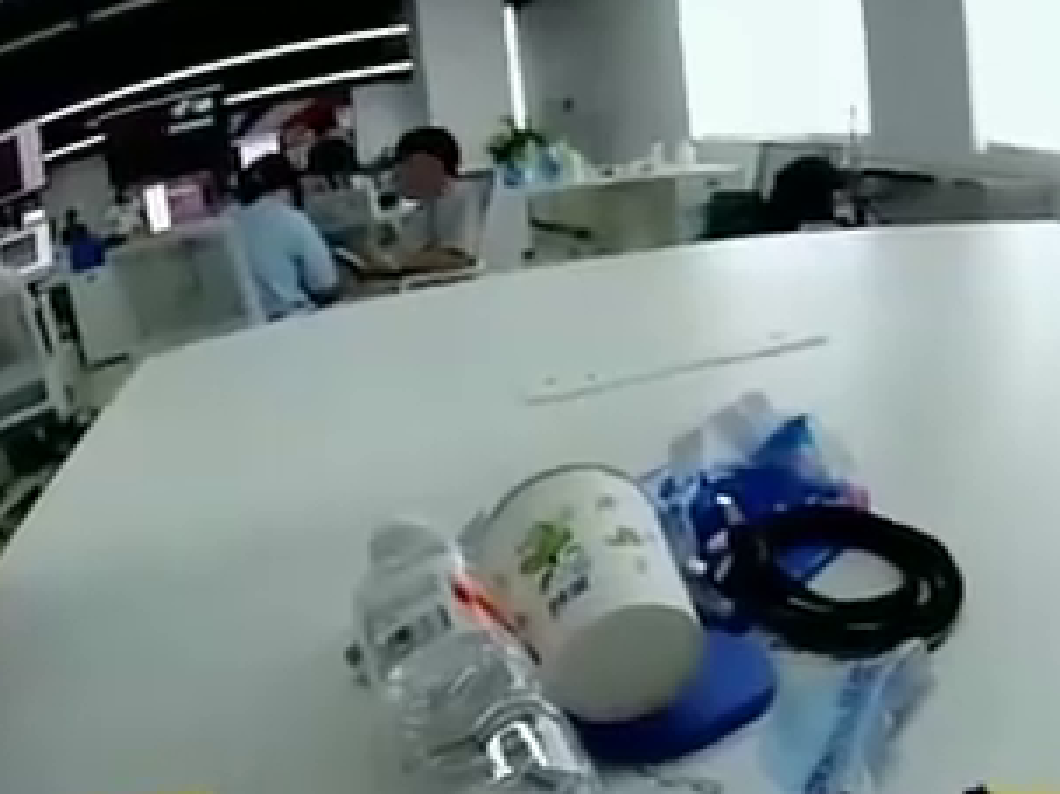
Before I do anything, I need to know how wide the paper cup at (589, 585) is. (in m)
0.061
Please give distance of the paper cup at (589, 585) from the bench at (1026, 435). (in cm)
38.1
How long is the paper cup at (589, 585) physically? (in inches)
3.9
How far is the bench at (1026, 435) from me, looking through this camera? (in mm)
447
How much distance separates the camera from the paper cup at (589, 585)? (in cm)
24.0
